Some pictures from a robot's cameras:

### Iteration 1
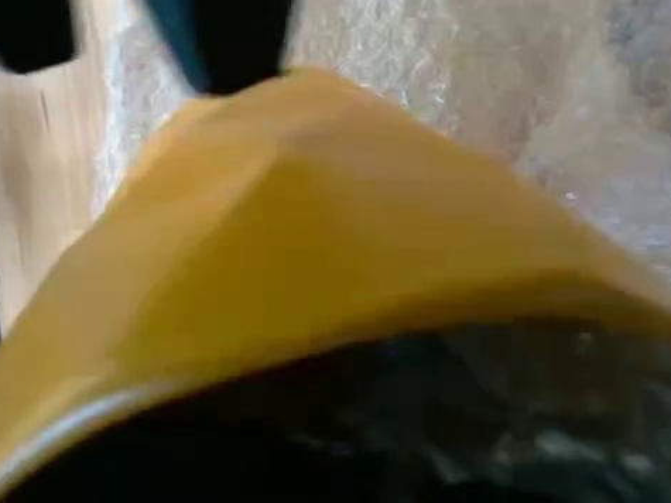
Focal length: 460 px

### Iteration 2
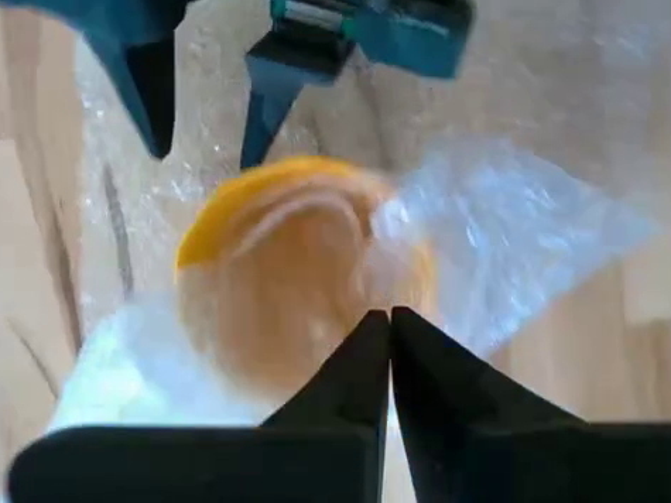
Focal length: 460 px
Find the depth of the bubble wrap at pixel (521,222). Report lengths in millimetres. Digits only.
253
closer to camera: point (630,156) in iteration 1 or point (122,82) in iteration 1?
point (630,156) in iteration 1
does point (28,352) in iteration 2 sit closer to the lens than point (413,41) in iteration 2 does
nope
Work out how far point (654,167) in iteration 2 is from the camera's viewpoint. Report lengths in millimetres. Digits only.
253
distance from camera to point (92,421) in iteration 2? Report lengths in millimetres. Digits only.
248
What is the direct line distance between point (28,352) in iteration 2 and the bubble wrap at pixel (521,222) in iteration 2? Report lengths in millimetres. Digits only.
278
